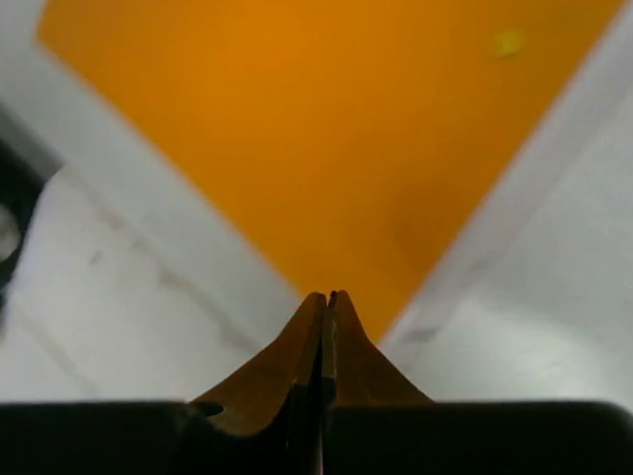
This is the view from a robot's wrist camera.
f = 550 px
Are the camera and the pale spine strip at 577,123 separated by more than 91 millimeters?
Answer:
Yes
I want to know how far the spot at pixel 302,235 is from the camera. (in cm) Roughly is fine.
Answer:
22 centimeters
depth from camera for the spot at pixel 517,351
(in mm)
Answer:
184 millimeters
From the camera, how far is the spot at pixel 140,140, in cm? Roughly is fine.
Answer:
25 centimeters
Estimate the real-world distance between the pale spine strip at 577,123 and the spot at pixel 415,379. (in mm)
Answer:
106 millimeters
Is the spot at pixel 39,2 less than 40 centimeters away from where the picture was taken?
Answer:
Yes
